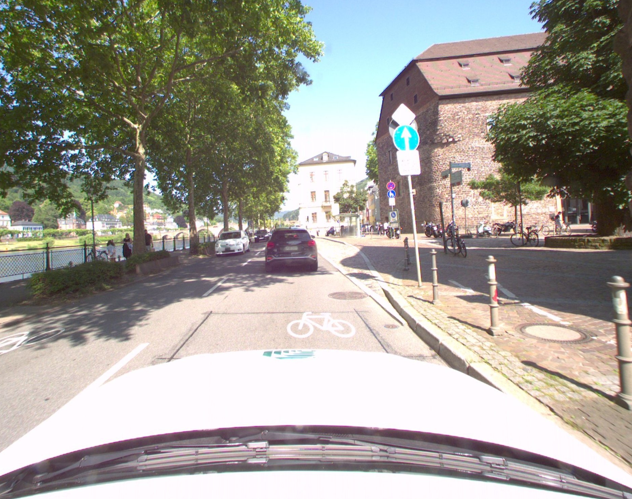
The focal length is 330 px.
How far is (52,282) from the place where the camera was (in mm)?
7698

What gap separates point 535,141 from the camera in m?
13.4

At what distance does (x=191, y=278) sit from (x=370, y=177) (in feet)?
223

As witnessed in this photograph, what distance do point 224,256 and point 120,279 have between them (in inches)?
374

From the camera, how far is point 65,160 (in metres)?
14.8

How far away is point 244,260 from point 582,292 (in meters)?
12.7

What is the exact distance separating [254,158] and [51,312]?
21.6 m

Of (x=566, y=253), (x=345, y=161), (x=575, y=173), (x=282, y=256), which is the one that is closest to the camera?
(x=282, y=256)

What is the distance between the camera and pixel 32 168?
14.8 meters

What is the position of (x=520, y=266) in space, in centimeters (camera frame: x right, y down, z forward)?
(534, 40, 935)

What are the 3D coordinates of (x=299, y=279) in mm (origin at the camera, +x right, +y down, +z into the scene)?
(-500, 816, 9344)

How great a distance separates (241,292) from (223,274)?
337cm

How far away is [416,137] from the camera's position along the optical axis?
7.09 m

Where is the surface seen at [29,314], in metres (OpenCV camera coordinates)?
(-6.06, 1.36, 6.51)

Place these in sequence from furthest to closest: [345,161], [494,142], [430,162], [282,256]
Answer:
[345,161] → [430,162] → [494,142] → [282,256]

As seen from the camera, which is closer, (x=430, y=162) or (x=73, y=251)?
(x=73, y=251)

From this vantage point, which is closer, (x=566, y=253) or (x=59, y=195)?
(x=566, y=253)

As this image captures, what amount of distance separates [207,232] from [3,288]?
28.1 metres

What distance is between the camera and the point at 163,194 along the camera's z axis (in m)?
32.2

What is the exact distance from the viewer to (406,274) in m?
9.16

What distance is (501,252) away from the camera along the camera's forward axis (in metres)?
13.5

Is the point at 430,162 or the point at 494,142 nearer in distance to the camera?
the point at 494,142

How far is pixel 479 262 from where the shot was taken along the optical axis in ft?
34.7
